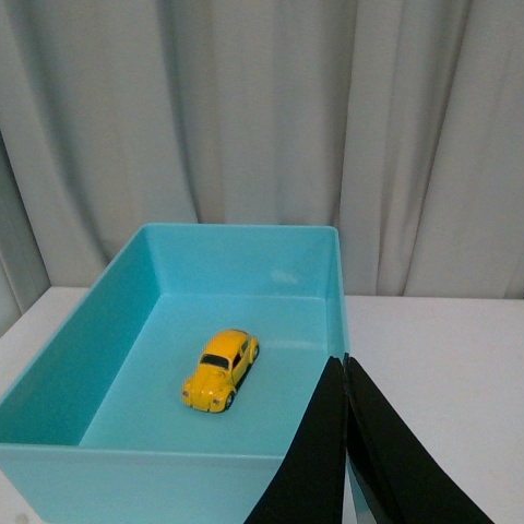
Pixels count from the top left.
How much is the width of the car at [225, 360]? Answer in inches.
1.8 in

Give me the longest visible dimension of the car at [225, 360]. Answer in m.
0.089 m

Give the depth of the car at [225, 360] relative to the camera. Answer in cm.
41.4 cm

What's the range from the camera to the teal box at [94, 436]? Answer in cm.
38.5 cm

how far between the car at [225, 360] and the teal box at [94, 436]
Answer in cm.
13.2 cm

